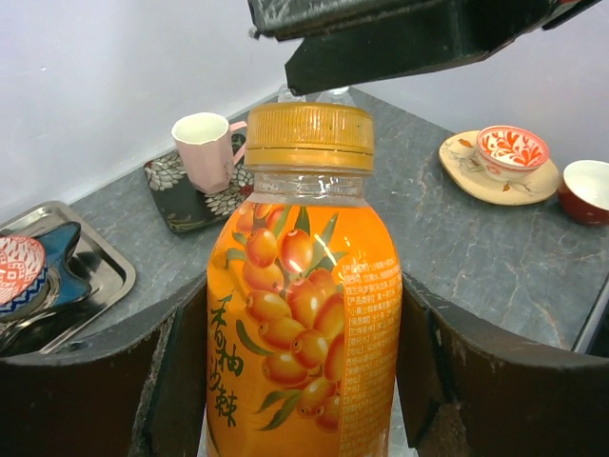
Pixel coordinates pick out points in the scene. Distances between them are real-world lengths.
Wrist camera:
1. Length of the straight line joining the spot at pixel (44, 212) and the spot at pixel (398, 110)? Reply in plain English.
Somewhere around 696 millimeters.
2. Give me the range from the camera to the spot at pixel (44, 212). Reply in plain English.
598 millimeters or so.
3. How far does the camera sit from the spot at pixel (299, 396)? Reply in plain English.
It's roughly 94 millimeters from the lens.
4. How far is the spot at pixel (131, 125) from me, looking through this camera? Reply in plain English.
I'd say 665 millimeters.
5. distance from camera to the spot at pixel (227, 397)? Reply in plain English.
It's about 100 millimeters away.
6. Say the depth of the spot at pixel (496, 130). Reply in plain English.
Roughly 660 millimeters from the viewpoint.
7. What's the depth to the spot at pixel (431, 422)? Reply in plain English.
Its depth is about 92 millimeters.
